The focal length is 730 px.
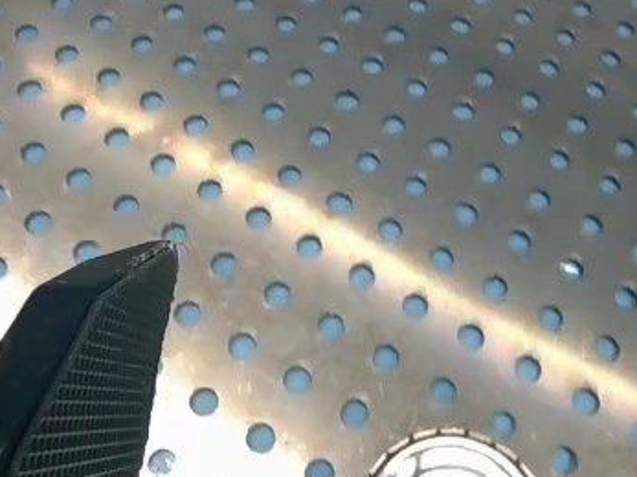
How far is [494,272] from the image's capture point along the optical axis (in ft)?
0.684

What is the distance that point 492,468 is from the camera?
0.178 metres

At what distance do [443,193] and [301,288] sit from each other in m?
0.054

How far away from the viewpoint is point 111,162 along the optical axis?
0.210 m

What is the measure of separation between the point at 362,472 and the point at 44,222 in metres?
0.106

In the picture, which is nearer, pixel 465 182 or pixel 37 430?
pixel 37 430

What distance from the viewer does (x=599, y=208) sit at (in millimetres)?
223

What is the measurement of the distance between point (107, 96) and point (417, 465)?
0.138m

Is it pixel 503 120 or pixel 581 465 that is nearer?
pixel 581 465

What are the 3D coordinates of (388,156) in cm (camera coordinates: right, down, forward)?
(2.1, -2.6, 22.3)

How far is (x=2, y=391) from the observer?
66 mm

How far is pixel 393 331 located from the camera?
0.646ft

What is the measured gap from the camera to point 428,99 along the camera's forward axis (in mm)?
234

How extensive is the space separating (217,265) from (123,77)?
0.228ft

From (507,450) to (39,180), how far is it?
0.473 feet

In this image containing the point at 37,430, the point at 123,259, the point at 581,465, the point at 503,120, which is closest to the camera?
the point at 37,430

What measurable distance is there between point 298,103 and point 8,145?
86 mm

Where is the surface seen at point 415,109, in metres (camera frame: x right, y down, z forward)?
(0.031, -0.042, 0.232)

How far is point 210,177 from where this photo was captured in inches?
8.35

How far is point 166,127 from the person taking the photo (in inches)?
8.56

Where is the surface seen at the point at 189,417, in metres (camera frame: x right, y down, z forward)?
(-0.031, 0.043, 0.181)

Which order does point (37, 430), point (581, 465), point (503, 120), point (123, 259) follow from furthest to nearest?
point (503, 120) → point (581, 465) → point (123, 259) → point (37, 430)

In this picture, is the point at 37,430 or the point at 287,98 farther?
the point at 287,98
